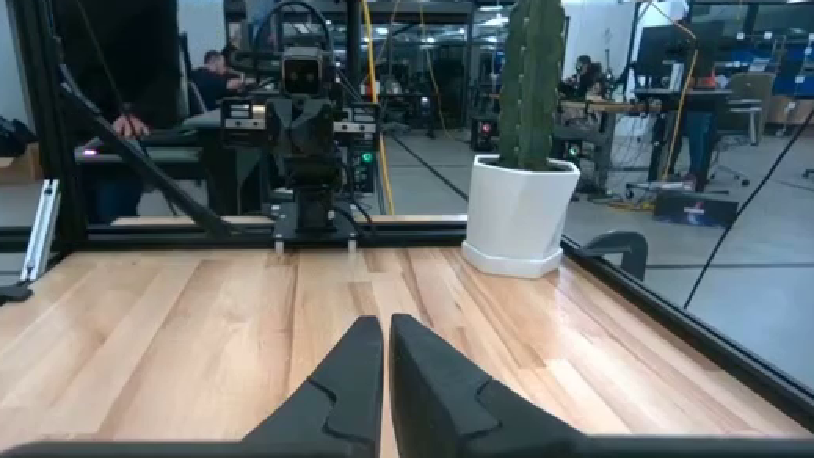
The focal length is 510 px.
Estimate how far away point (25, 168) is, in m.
5.24
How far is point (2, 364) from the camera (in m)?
0.46
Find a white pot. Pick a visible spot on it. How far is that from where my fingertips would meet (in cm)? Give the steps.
Where the fingertips would meet: pixel (387, 335), depth ~ 10.9 cm
White pot: pixel (521, 198), depth ~ 61.9 cm
Ahead = object depth - fingertip depth = 61.9 - 10.9 = 51.0 cm
Right of the fingertips ~ 21.4 cm
Down from the fingertips ~ -8.0 cm
Straight-line distance = sqrt(ahead**2 + right**2 + down**2) = sqrt(51.0**2 + 21.4**2 + (-8.0)**2) = 55.9 cm
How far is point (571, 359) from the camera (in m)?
0.47
